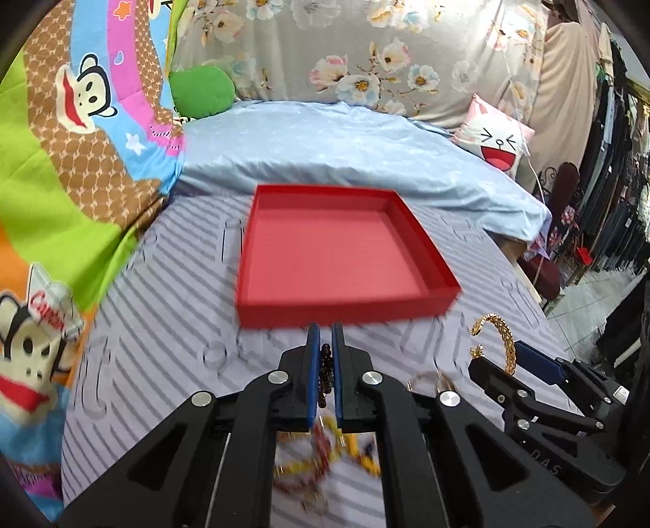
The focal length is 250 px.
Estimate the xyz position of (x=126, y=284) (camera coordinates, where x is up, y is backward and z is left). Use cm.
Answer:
(-2.7, -25.7, 26.8)

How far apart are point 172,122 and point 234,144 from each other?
228 millimetres

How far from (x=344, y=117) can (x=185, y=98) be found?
0.68m

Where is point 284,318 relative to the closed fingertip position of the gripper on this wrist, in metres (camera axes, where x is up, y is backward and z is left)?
(-0.019, -0.106, 0.039)

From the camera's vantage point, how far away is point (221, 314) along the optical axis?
0.26 m

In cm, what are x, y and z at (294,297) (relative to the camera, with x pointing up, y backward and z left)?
(-3.9, -28.4, 3.5)

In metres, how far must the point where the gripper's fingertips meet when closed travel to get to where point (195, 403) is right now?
0.08

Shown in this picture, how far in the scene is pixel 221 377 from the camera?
204 millimetres

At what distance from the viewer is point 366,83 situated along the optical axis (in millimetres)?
994

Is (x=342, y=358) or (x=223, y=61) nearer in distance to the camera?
(x=342, y=358)

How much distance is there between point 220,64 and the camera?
2.730ft

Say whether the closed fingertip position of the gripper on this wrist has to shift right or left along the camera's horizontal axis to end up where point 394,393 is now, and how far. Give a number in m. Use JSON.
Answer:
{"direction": "right", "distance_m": 0.020}

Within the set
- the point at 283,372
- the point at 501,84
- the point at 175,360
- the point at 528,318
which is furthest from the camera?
the point at 501,84

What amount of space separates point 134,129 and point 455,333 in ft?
2.32

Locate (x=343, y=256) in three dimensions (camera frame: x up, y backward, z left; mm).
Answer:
(10, -348, -26)

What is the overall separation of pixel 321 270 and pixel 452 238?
0.27 m

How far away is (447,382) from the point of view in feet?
0.72

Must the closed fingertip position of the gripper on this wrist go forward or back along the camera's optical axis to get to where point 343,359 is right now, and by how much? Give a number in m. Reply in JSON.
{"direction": "back", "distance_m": 0.046}

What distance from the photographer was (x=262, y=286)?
0.950 feet

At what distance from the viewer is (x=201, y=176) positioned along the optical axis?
479 mm

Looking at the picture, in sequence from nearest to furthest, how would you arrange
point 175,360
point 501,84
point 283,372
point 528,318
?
1. point 283,372
2. point 175,360
3. point 528,318
4. point 501,84

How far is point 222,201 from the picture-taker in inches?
16.57

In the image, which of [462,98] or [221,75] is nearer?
[221,75]

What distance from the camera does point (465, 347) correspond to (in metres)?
0.25

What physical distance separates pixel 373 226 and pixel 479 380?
1.045ft

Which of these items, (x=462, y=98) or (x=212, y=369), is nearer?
(x=212, y=369)

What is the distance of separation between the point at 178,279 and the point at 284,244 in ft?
0.51
